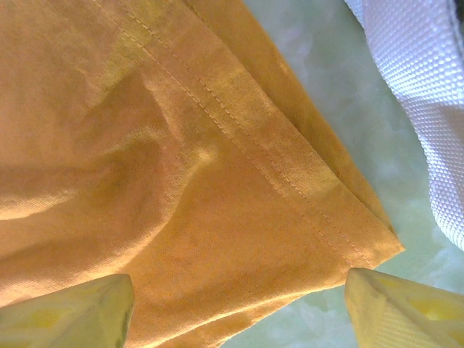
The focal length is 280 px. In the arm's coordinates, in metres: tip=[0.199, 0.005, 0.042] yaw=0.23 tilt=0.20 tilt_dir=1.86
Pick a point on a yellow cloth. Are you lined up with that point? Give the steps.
Yellow cloth: pixel (170, 157)
Spot straight below the gripper: (239, 240)
Gap right in the picture ≈ -0.027 m
Gap up in the picture ≈ 0.038 m
Picture right, in the arm's axes = (cos(yaw), sin(yaw)) = (cos(0.23), sin(0.23)) = (0.974, 0.228)
Picture up, in the arm's axes = (-sin(yaw), cos(yaw)) = (-0.228, 0.974)
Move = gap right · picture right + gap up · picture up = -0.027 · (0.974, 0.228) + 0.038 · (-0.228, 0.974) = (-0.035, 0.031) m
Target = tip + move = (0.199, 0.005) + (-0.035, 0.031) = (0.164, 0.036) m
Length of the move = √((-0.035)² + 0.031²) = 0.047 m
Lined up (within 0.02 m)? 0.047 ≥ 0.02, so no
